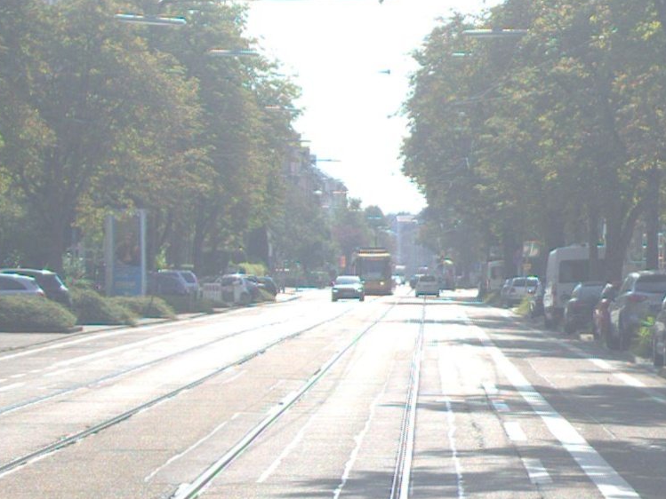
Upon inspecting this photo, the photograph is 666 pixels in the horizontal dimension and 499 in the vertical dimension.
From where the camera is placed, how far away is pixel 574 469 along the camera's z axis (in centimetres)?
2334

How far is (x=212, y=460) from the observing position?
24.3 meters

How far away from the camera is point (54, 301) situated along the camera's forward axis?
2976 inches

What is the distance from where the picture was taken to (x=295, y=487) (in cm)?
2124

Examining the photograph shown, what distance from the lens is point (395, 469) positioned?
76.5 feet

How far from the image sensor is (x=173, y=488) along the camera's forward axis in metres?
21.0
